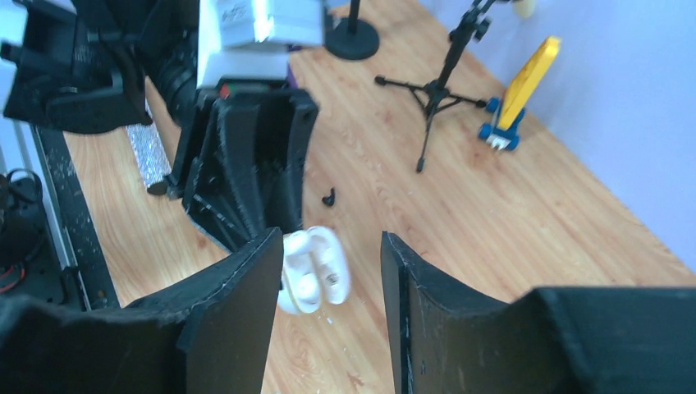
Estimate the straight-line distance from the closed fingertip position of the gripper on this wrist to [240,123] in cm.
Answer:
8.8

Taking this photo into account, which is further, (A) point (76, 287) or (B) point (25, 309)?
(A) point (76, 287)

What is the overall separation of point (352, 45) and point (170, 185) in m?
0.514

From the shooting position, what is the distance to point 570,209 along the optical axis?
0.544 m

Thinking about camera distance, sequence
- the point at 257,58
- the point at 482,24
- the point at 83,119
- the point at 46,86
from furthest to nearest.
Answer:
1. the point at 482,24
2. the point at 83,119
3. the point at 46,86
4. the point at 257,58

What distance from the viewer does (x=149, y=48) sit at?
23.0cm

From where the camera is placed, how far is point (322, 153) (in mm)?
554

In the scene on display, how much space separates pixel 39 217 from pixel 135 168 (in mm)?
129

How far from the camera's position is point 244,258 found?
0.109 m

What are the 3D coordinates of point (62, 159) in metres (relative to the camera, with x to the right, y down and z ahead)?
(-0.416, -0.052, 0.514)

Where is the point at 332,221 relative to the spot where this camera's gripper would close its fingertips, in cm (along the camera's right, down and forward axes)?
(-1.1, 1.9, 35.3)

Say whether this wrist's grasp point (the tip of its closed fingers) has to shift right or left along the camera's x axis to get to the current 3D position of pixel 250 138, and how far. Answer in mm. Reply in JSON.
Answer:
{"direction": "left", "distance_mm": 48}

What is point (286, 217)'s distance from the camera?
9.57 inches

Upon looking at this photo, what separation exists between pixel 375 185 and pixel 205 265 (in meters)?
0.263

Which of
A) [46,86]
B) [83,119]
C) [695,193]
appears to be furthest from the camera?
[695,193]

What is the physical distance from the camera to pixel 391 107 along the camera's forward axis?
609 millimetres

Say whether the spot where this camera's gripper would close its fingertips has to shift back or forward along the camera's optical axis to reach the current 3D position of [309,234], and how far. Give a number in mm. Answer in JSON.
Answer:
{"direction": "forward", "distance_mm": 83}

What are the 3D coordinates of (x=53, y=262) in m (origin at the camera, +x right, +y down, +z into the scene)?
(-0.365, 0.084, 0.437)

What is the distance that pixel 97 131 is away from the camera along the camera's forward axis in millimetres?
259

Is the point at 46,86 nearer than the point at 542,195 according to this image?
Yes

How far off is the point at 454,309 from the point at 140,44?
0.829 feet

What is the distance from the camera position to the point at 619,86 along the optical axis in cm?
49.2

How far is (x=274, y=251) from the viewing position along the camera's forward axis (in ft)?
0.433

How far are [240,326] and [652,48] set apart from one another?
1.931 ft

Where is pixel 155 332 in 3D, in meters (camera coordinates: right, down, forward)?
(-0.027, 0.020, 0.050)

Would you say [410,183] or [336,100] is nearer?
[410,183]

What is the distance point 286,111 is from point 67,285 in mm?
406
